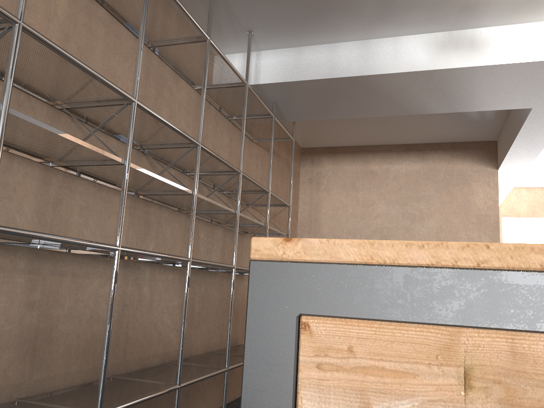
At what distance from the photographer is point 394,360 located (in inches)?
17.5

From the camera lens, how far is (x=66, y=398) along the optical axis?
1.83m

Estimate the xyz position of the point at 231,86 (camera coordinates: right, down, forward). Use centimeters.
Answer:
(-25, -75, 303)

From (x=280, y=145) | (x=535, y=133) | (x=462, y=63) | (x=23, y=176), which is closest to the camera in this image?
(x=23, y=176)

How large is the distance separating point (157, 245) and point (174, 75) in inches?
40.4

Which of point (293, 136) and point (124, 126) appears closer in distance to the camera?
point (124, 126)

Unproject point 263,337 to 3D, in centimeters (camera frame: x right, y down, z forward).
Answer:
(-1, 14, 49)

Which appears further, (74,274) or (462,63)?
(462,63)

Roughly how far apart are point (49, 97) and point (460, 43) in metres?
2.32

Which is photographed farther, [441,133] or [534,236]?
[534,236]

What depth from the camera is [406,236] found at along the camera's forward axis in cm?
521

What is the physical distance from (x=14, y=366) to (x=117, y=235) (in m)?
0.62

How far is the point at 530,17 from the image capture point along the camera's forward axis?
9.00 ft

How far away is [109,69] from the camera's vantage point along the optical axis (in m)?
2.28

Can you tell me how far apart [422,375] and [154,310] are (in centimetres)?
241

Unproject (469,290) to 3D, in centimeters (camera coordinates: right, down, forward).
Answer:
(18, 8, 44)

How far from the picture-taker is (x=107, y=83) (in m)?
1.68

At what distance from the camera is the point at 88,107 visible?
192 cm

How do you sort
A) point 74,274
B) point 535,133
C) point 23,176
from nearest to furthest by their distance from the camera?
point 23,176
point 74,274
point 535,133

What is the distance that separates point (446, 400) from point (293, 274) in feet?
0.59

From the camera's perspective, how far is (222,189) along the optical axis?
137 inches

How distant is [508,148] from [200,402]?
11.4 feet

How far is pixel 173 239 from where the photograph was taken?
286 cm
